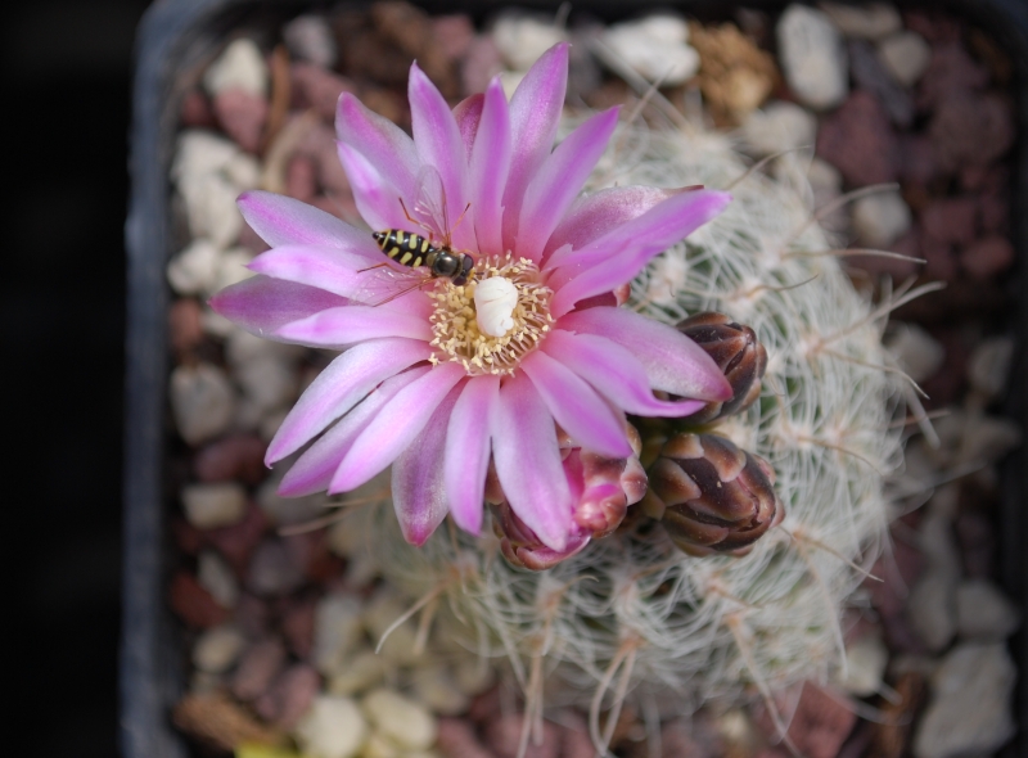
Question: Distance, the cactus at (790, 428) to the white pebble at (655, 48)?
Answer: 0.061 m

Question: How much farther away does the white pebble at (655, 48) sit than the pale pink petal at (533, 127)?
Answer: 0.064 m

Question: From this vantage point, how far off is the cactus flower bud at (589, 508)?
Answer: 0.115 m

